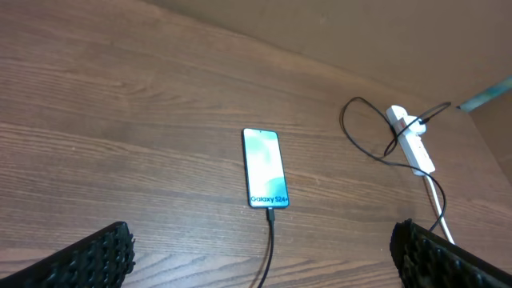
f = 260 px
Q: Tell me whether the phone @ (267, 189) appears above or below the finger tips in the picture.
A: above
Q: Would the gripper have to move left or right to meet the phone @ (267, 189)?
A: right
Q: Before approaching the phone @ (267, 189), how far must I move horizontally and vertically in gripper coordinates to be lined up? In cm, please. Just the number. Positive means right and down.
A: (2.0, 20.1)
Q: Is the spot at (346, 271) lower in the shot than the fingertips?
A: yes
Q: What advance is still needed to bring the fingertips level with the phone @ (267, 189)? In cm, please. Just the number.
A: 30.8
